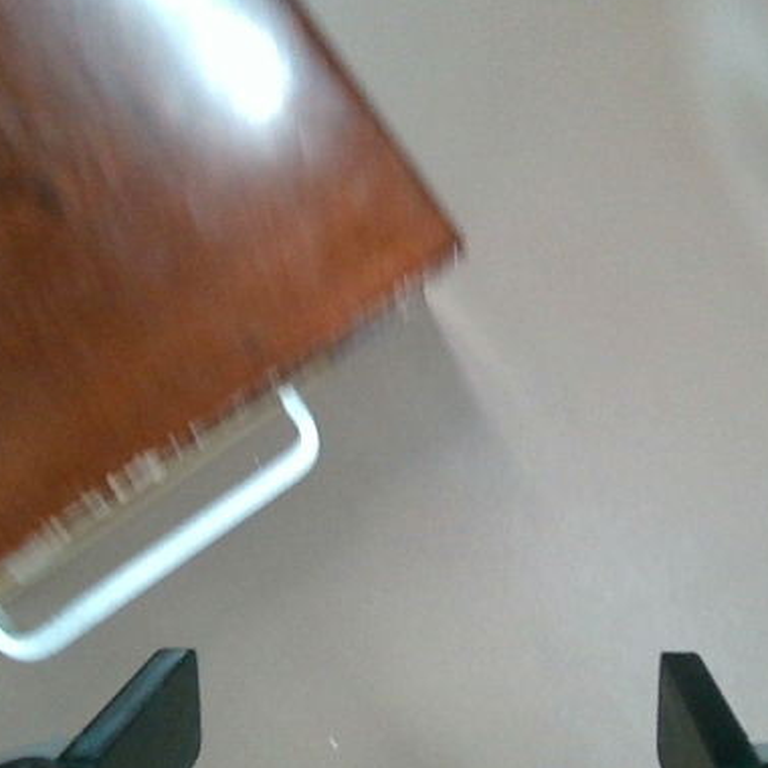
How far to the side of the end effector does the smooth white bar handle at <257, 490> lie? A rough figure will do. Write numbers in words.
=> left one hundred thirty millimetres
